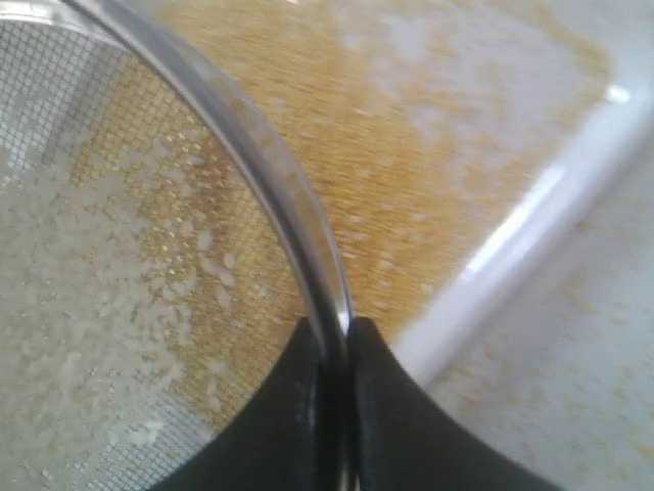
How much distance separates the camera from the spot at pixel <482, 59>, in centimetres? Number only.
18.1

Check whether the distance from the camera to the white tray at <531, 235> is below 14 cm.
No

Check which of the spot at pixel <313, 434> and the spot at pixel <572, 104> is farther from the camera.
spot at pixel <572, 104>

Camera-wise, the spot at pixel <147, 362> or the spot at pixel <425, 20>, which is closer?
spot at pixel <147, 362>

Report the depth value at the spot at pixel <420, 428>. Answer in centimetres. Number only.
7.2

